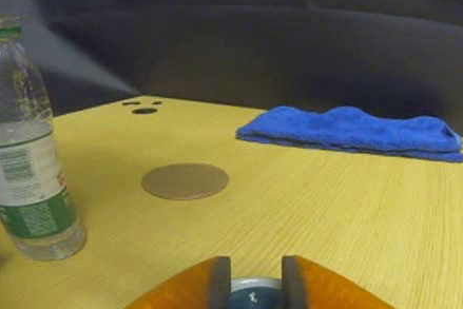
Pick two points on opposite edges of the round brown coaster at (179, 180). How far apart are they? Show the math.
Physical size ≈ 10.6 cm
Edges: (141, 181), (227, 181)
Size in the image = 227 − 141 = 86 px
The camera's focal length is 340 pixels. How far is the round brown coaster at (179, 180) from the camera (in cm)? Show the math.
Distance = focal length × physical size / size in the image = 340 × 10.6 / 86 = 41.9 cm
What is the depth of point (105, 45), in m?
0.754
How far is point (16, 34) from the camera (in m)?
0.181
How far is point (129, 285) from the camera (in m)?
0.221
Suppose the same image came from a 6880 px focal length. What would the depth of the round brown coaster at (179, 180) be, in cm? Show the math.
Distance = focal length × physical size / size in the image = 6880 × 10.6 / 86 = 848.0 cm
